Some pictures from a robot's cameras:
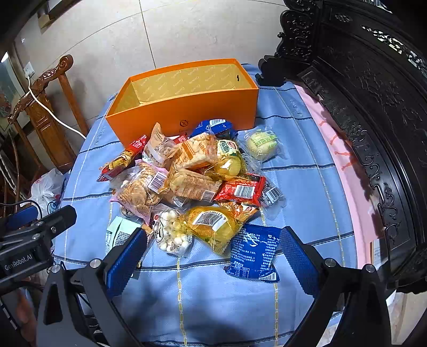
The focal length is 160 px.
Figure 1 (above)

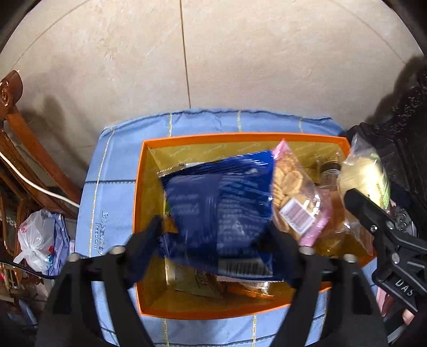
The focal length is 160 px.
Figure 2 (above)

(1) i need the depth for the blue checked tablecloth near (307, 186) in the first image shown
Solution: approximately 0.300 m
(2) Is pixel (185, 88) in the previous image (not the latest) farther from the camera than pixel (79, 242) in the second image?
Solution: yes
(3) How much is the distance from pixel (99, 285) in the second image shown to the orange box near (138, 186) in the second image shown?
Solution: approximately 0.238 m
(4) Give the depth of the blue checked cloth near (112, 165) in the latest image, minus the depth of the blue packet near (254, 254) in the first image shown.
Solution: 0.101 m
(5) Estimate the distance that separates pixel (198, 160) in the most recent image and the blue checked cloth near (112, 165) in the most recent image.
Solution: approximately 0.204 m
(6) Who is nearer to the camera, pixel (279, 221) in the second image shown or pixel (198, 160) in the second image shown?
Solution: pixel (279, 221) in the second image shown
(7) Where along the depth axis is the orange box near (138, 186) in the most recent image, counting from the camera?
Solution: approximately 0.175 m
